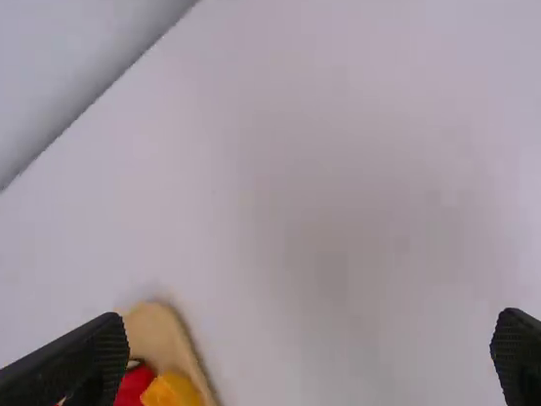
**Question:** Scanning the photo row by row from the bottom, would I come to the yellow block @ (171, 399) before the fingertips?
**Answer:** yes

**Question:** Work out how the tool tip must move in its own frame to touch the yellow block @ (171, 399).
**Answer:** left: 4.4 inches, down: 8.2 inches, forward: 5.1 inches

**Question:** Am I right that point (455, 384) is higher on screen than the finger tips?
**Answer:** no

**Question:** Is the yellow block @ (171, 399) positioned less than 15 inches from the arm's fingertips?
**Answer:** yes

